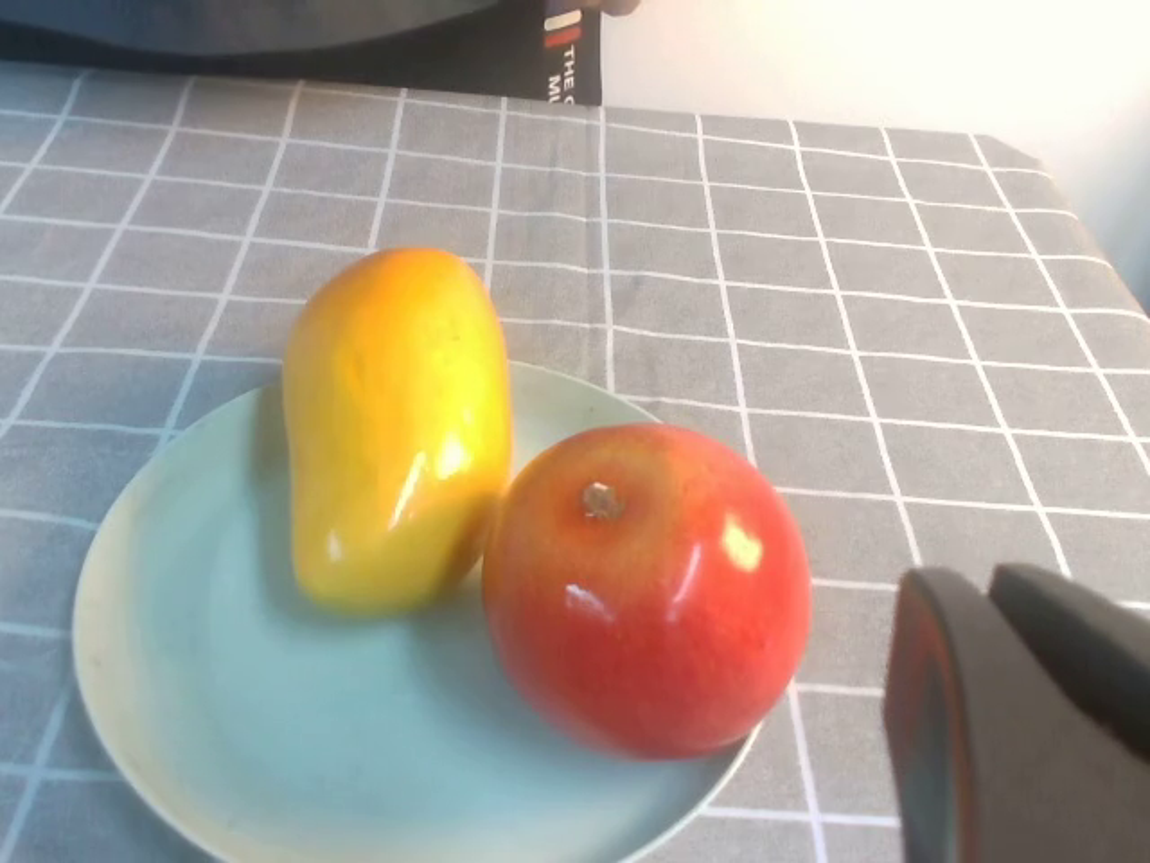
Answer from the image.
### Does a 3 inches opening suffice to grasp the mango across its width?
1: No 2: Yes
2

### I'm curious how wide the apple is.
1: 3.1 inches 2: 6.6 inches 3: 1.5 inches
1

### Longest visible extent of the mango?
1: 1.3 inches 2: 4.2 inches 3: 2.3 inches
2

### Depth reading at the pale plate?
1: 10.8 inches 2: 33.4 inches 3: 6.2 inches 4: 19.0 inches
1

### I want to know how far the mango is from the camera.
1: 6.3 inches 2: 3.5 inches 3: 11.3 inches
3

